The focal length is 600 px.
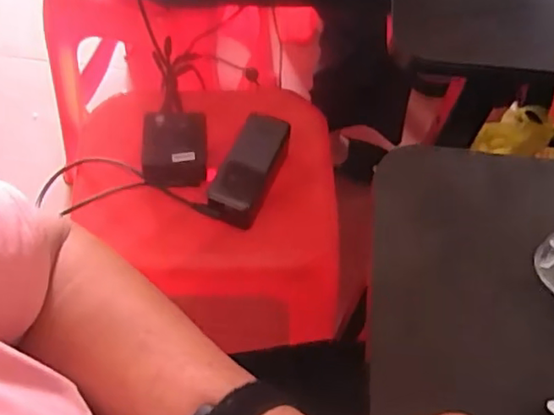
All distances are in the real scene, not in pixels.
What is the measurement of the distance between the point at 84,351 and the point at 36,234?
7.0 cm

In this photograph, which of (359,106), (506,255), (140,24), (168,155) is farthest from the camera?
(359,106)

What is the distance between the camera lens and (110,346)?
12.56 inches

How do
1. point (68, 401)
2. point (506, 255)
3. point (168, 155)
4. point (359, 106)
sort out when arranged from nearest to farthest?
point (68, 401), point (506, 255), point (168, 155), point (359, 106)

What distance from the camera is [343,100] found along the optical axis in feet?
3.487

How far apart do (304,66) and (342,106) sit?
0.415 m

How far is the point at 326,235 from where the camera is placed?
2.340 ft

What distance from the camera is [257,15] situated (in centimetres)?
120.7

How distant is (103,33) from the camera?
34.59 inches

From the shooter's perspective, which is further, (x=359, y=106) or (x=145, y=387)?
(x=359, y=106)

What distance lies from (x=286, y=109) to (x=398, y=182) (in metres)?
0.350

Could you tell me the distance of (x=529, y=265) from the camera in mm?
378

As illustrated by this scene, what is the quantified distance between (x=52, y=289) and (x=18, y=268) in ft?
0.105

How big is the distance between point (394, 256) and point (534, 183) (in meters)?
0.097

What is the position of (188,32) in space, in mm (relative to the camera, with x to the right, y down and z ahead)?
(-122, -238, 822)

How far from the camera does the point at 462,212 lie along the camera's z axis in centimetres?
39.5

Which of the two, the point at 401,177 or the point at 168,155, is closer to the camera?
the point at 401,177

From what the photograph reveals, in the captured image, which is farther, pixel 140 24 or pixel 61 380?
pixel 140 24

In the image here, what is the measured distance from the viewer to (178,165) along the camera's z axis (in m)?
0.682

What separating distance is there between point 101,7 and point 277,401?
726mm

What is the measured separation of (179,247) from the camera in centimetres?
67.8

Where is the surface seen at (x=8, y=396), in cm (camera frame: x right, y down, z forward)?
(-11.4, 8.0, 24.7)

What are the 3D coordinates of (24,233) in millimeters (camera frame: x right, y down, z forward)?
(-138, 14, 320)
